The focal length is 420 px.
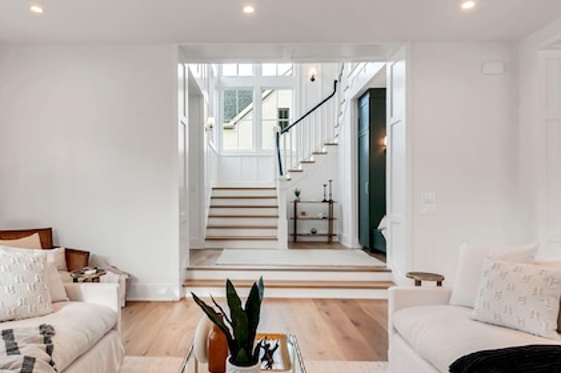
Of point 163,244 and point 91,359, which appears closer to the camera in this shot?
point 91,359

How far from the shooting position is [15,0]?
341 centimetres

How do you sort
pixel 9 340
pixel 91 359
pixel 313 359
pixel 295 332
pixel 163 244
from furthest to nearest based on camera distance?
pixel 163 244, pixel 295 332, pixel 313 359, pixel 91 359, pixel 9 340

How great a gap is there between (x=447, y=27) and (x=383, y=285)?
279cm

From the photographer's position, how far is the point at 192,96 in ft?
21.8

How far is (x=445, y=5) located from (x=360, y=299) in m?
3.03

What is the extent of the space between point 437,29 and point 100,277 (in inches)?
164

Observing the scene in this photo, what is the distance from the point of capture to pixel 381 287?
493 centimetres

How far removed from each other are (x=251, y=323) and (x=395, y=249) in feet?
12.3

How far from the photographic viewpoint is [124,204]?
14.8 ft

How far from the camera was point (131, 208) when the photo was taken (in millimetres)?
4504

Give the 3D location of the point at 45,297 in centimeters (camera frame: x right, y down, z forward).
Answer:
(-138, 66, 236)

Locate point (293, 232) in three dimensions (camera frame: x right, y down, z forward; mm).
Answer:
(232, 887, 8156)

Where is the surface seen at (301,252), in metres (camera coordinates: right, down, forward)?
(0.31, 1.01, 6.50)

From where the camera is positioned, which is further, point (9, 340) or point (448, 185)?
point (448, 185)

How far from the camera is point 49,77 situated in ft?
14.6

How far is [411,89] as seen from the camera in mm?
4709

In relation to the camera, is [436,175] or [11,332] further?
[436,175]

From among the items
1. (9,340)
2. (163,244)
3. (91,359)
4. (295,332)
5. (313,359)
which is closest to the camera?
(9,340)

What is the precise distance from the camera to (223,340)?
6.04 ft

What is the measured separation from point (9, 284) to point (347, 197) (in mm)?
6016

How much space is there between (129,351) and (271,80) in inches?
298

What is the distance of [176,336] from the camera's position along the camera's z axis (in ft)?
11.4
